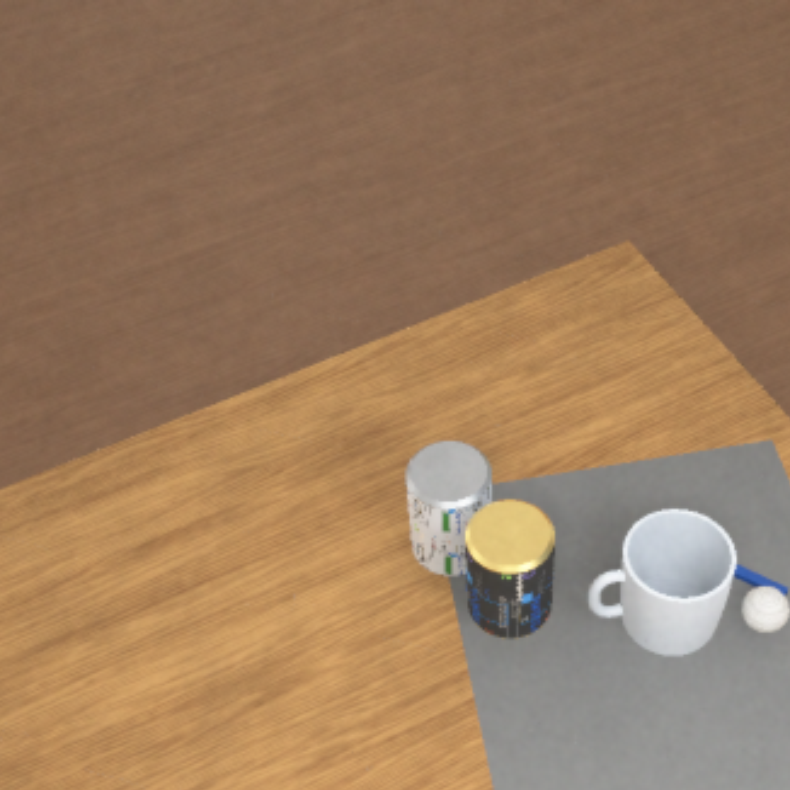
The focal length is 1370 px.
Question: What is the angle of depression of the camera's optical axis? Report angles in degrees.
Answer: 49 deg

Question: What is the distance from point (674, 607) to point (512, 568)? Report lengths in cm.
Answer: 13.4 centimeters

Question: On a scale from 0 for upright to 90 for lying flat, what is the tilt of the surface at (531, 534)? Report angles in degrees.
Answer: 90 deg

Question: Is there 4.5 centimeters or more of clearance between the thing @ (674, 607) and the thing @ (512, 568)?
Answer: no

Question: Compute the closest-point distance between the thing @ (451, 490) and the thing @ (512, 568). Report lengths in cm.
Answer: 0.9 centimeters

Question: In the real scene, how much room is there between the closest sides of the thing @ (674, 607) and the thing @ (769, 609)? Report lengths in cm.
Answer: 1.7 centimeters

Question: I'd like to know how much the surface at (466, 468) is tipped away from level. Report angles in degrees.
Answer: 0 deg

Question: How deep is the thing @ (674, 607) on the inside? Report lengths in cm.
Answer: 8.9 centimeters

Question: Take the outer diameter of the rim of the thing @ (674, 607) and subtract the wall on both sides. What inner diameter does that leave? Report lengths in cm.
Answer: 8.5 centimeters

